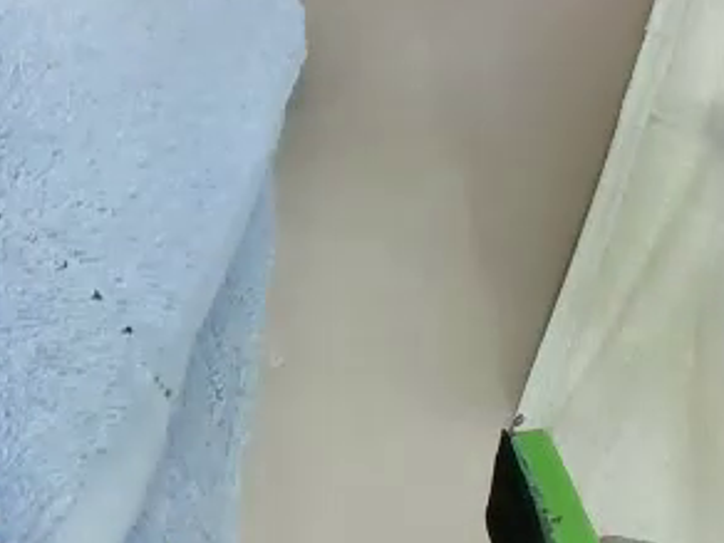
the depth at pixel (301, 417) (inches)?

12.1

Could you estimate how far pixel (323, 53) is from the camera (inches)?

9.9

Pixel (526, 107) nearer to the lens than pixel (60, 135)? True or false?

false

Depth reading at pixel (48, 328) (inches)?

4.4

Say the depth of pixel (283, 162). (in inches)

10.4

Pixel (283, 162) to pixel (48, 328), how far (inches)?

6.2

What distance separates pixel (670, 197) from the camera (inches)?

9.8

